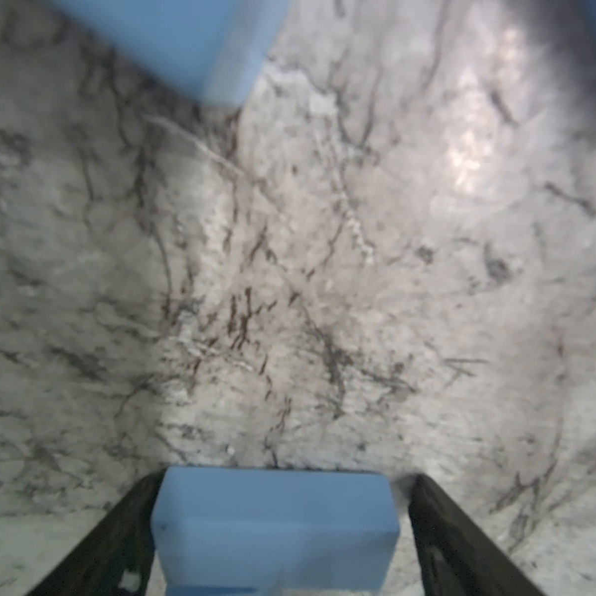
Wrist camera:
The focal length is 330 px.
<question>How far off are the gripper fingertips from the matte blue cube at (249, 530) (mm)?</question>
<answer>19 mm.</answer>
